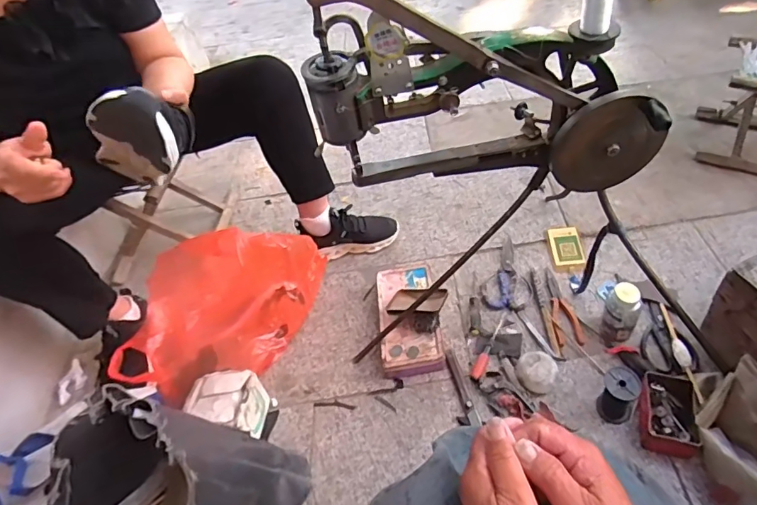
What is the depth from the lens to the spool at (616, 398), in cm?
80.3
